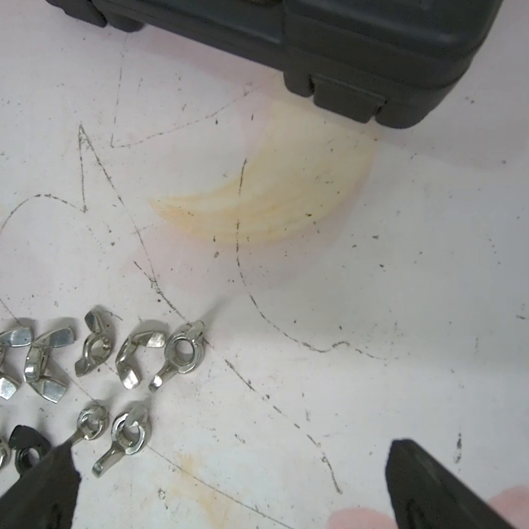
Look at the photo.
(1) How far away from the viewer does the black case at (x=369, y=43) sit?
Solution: 11.9 cm.
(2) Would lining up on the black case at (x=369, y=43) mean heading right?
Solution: Yes.
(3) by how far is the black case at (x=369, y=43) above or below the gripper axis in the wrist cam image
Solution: Up: 10.2 cm.
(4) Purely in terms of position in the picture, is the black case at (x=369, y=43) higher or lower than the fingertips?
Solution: Higher.
